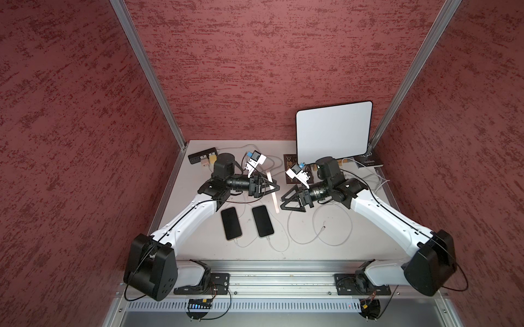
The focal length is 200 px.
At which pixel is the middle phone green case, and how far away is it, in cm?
(262, 218), 91.5 cm
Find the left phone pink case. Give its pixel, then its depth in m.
(229, 217), 0.928 m
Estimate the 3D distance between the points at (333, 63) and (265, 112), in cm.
40.8
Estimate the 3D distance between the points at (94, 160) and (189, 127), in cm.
59.2
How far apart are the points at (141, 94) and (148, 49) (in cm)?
19.3
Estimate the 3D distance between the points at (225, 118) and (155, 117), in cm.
34.9
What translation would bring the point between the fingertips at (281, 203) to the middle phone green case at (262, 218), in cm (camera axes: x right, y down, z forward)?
-7.3, 12.0, 23.3
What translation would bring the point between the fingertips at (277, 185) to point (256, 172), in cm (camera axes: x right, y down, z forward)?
-7.3, -4.4, 2.0
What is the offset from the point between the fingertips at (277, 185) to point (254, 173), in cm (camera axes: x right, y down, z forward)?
-8.1, -4.4, 0.7
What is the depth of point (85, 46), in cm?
60.2
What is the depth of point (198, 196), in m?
0.573
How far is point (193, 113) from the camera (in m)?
1.100
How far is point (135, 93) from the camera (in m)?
0.830
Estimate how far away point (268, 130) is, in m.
1.192
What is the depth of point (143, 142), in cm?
88.2
